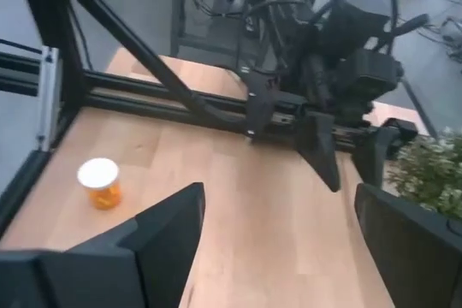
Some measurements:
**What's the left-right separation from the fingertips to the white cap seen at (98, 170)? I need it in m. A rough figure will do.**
Something like 0.20 m left.

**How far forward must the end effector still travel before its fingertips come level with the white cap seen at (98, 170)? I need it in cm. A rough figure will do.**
22 cm in the pointing direction.

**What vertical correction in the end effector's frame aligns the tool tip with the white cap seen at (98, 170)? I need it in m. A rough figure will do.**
The gripper should go 0.08 m down.

